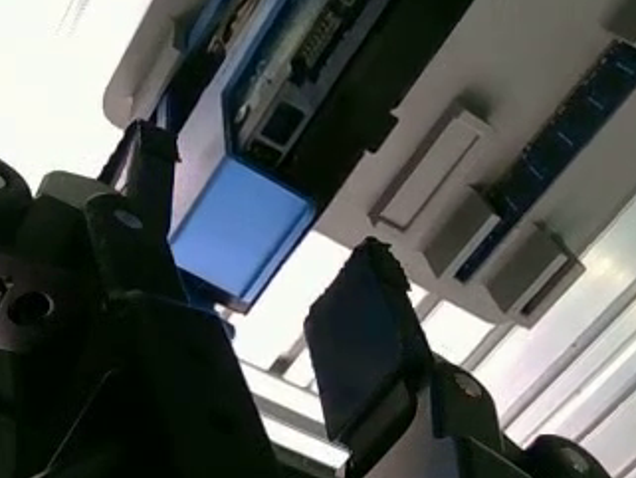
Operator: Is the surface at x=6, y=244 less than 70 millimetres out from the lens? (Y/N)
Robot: N
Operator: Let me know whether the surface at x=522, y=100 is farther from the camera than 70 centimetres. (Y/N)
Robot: N
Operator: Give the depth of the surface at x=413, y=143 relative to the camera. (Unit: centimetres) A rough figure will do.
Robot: ~32 centimetres
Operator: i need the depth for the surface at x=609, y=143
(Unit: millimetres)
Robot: ~338 millimetres
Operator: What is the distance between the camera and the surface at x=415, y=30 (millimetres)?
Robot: ~150 millimetres
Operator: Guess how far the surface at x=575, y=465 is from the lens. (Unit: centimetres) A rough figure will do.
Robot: ~12 centimetres
